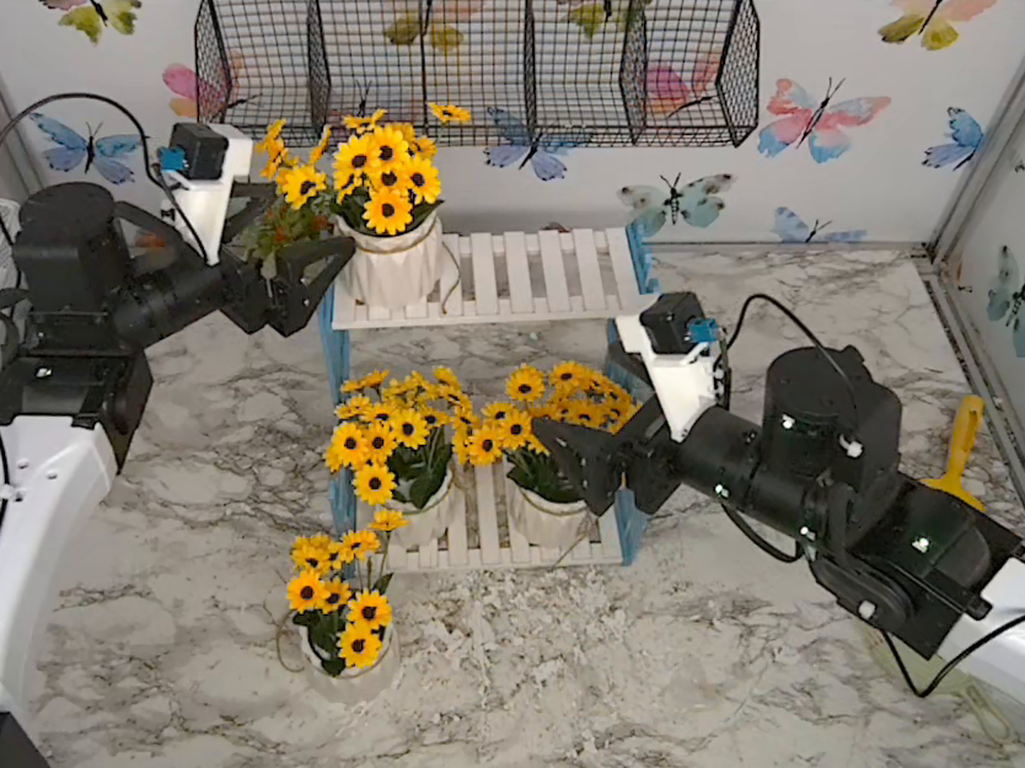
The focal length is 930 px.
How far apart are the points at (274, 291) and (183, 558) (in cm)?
42.5
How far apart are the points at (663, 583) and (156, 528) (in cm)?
53.1
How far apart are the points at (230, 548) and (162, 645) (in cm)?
11.3
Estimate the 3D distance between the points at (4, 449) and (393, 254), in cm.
33.4
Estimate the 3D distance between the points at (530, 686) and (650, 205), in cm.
64.4
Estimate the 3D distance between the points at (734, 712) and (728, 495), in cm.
37.5
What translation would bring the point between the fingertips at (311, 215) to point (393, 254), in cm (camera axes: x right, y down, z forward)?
6.3, 2.9, 2.3
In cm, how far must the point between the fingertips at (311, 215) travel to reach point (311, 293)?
7.5
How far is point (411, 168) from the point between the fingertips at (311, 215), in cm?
9.4
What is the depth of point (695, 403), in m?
0.599
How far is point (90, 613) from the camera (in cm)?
91.9
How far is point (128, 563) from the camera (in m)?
0.950
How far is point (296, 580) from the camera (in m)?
0.757
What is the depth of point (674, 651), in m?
0.895
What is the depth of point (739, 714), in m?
0.859
